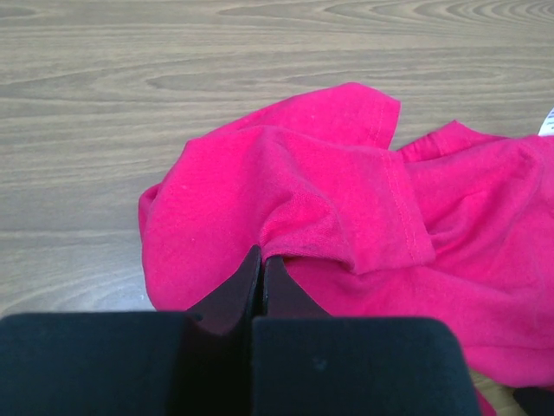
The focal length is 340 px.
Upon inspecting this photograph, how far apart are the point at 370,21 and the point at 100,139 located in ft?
0.861

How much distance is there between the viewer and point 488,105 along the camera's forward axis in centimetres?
31.2

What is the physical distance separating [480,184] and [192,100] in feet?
0.777

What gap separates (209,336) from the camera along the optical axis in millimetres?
42

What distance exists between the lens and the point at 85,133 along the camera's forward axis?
0.255 meters

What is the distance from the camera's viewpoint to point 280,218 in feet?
0.509

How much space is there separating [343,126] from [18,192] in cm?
24.1

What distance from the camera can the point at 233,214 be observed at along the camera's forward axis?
175mm

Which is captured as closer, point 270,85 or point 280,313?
point 280,313

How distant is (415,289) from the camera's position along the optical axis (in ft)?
0.721

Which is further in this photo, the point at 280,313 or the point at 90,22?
the point at 90,22

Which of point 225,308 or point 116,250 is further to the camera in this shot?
point 116,250

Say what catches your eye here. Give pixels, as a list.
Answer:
- red shirt (346, 209)

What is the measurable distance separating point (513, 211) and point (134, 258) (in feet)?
0.910

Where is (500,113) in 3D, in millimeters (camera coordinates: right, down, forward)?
(206, -91, 311)

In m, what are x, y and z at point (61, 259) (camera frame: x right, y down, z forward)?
(-0.150, 0.033, 0.231)

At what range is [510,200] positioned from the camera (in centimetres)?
25.1

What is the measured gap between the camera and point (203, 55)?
28.5 cm
